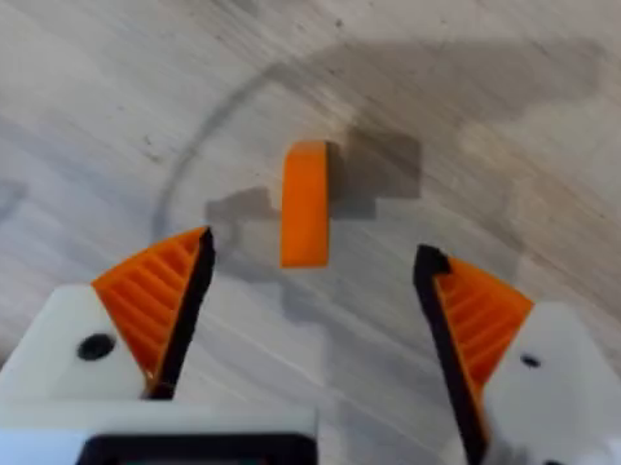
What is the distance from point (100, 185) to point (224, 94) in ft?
0.300

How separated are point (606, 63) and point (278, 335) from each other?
0.781ft

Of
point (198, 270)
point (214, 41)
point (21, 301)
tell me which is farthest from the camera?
point (21, 301)

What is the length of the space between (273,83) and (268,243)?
92 mm

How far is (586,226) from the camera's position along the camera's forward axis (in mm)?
271

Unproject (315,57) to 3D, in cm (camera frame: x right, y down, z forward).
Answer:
(0.2, -9.2, 24.8)

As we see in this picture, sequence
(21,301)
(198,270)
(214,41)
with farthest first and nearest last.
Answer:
(21,301) > (214,41) > (198,270)

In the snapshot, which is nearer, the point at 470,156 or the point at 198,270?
the point at 198,270

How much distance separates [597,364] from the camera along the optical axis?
154mm

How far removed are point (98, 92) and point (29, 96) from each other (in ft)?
0.131

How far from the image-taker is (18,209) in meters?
0.282

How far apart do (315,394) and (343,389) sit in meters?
0.019

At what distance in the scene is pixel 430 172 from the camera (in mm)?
265

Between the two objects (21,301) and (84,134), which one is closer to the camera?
(84,134)

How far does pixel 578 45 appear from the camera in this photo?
0.241 meters

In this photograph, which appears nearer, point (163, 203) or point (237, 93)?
point (237, 93)

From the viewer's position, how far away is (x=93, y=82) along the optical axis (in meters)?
0.256

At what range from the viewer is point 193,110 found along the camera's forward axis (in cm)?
25.9

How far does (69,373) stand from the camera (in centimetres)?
13.7

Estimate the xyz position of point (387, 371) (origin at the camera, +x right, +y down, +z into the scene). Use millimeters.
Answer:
(50, 90, 308)

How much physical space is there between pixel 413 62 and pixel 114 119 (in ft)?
0.544

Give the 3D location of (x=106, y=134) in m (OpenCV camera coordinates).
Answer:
(-0.115, -0.055, 0.265)

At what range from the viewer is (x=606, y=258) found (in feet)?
0.908
